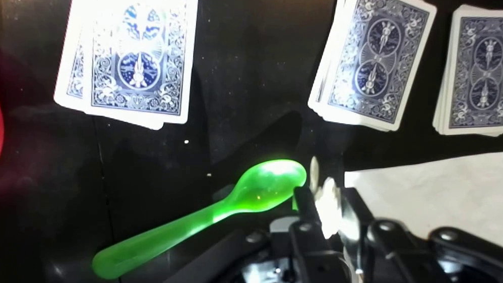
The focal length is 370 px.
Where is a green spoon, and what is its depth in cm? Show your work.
Pixel: (264, 189)
Opposite edges: (94, 271), (303, 166)
Span in the image = sqrt((303 - 94)**2 + (271 - 166)**2) = 234 px
Physical span ~ 16.0 cm
Depth = focal length * physical span / span in the image = 370 * 16.0 / 234 = 25.3 cm
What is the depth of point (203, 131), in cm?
25.0
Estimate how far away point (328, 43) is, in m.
0.24
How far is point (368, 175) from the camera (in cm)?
27.7
